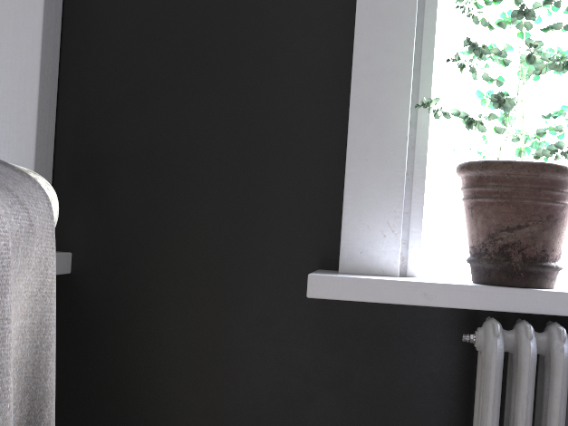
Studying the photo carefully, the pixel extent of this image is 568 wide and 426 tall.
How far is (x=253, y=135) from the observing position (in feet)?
8.37

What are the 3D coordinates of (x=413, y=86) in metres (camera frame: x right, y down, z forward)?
(0.39, -0.38, 2.40)

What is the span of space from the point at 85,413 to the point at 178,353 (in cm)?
36

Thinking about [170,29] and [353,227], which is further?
[170,29]

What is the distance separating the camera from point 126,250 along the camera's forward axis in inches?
102

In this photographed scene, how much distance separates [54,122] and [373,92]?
102 cm

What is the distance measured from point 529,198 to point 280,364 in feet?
3.07

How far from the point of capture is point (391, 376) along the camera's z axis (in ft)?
8.11

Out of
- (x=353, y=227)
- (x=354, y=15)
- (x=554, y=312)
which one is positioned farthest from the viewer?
(x=354, y=15)

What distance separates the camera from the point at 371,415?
248 centimetres

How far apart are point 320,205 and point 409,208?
29cm

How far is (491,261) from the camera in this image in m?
2.17

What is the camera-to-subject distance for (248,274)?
2.54 m

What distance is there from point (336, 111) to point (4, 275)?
1374 mm

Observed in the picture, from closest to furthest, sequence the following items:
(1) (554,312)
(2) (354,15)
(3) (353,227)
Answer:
(1) (554,312), (3) (353,227), (2) (354,15)

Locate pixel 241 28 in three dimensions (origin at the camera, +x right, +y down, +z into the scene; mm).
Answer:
(-130, -575, 2566)

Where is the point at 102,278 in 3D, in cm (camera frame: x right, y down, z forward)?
(-57, 21, 260)

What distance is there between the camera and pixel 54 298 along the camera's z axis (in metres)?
1.61

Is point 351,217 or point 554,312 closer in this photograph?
point 554,312

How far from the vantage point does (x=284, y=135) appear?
2.54m

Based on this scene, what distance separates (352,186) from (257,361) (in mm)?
636

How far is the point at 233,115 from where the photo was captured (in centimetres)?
256

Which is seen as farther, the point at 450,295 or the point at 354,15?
the point at 354,15
